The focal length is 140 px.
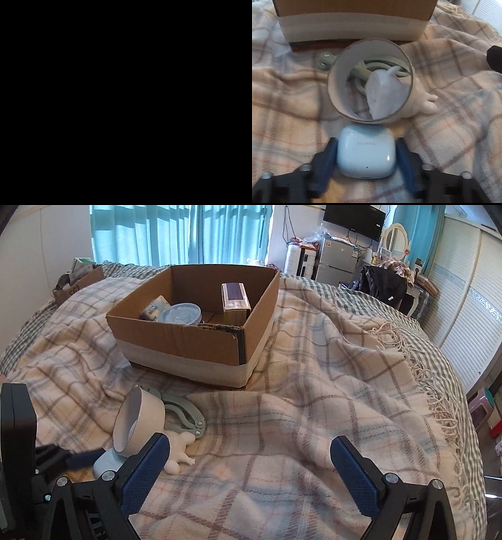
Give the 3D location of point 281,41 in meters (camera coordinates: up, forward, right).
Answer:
(0.110, 0.187, -0.167)

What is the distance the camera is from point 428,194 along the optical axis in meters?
0.054

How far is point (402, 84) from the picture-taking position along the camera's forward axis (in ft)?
0.376

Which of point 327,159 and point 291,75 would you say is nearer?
point 327,159

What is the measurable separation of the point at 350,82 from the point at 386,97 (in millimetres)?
67

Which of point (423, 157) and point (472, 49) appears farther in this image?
point (472, 49)

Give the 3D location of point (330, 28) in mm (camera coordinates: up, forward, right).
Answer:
(98, 161, -60)

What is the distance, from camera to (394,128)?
0.133 m

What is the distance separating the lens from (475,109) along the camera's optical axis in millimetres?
117

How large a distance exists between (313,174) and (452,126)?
0.115m

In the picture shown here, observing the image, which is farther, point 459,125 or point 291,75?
point 291,75

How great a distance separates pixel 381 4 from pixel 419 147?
0.161 meters

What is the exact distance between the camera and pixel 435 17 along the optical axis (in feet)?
0.991

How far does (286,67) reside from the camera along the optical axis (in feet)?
0.496

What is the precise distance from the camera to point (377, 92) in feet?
0.412

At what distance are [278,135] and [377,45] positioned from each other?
0.126 meters

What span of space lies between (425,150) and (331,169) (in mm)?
72

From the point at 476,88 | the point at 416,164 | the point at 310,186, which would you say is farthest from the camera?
the point at 476,88

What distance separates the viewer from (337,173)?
0.097 metres

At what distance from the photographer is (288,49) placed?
7.18 inches

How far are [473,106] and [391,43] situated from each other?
0.343 ft

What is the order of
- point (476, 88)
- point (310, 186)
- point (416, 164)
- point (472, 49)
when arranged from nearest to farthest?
point (310, 186)
point (416, 164)
point (476, 88)
point (472, 49)

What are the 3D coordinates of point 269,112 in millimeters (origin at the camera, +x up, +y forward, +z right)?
(-10, 104, -102)
